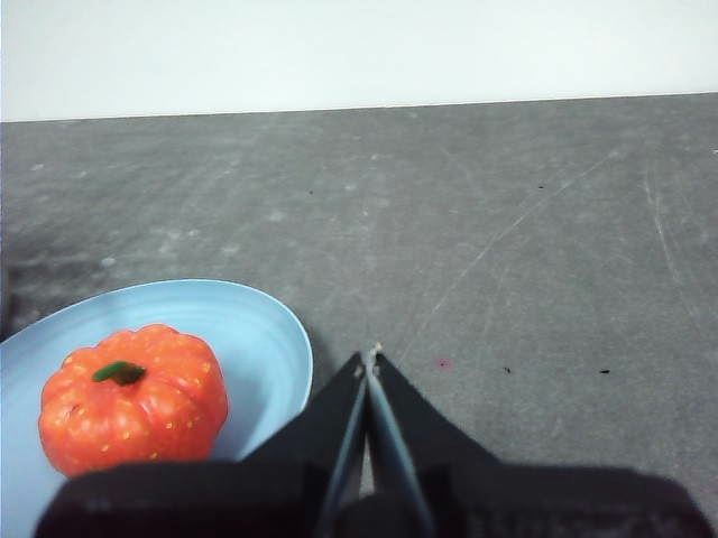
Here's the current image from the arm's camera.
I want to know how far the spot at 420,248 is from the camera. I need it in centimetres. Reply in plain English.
Seen from the camera, the spot at 420,248 lies at a depth of 40.5 cm.
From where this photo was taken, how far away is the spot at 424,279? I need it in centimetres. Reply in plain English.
The image puts the spot at 424,279 at a depth of 36.9 cm.
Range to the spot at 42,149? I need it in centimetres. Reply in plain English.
The spot at 42,149 appears at a camera distance of 68.6 cm.
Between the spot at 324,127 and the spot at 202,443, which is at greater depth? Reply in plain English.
Of the pair the spot at 324,127 and the spot at 202,443, the one farther out is the spot at 324,127.
